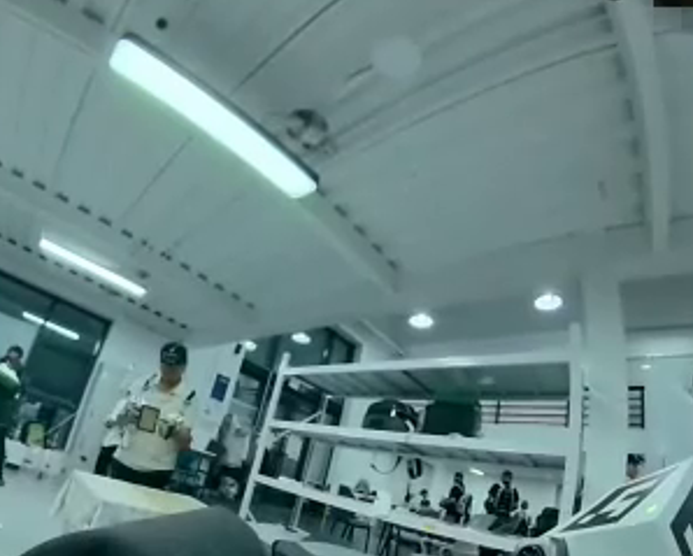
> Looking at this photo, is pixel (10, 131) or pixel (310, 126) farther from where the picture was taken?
pixel (10, 131)
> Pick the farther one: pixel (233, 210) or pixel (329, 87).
pixel (233, 210)
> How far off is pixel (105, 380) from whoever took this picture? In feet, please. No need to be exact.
12ft
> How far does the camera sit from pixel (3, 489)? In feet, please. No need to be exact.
6ft
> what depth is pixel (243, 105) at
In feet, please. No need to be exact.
6ft
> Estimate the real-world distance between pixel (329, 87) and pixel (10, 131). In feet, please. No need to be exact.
8ft
